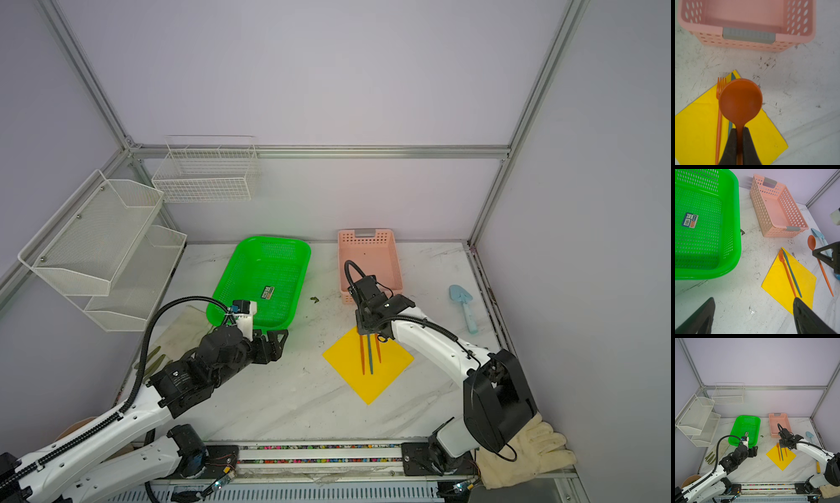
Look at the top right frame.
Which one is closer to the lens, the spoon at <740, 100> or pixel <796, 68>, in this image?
the spoon at <740, 100>
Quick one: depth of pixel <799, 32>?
about 7.4 in
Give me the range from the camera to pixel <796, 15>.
about 8.0 in
